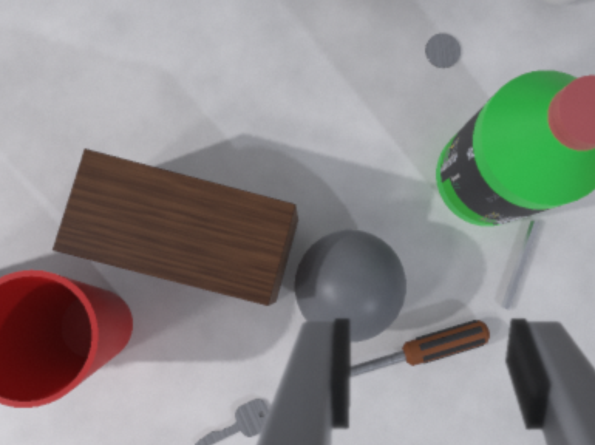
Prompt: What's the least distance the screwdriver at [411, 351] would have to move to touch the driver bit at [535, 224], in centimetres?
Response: approximately 1.7 cm

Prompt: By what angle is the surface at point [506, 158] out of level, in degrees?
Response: approximately 56 deg

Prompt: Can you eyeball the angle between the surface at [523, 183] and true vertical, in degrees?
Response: approximately 34 deg

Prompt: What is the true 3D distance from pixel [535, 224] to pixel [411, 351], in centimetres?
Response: approximately 11.9 cm

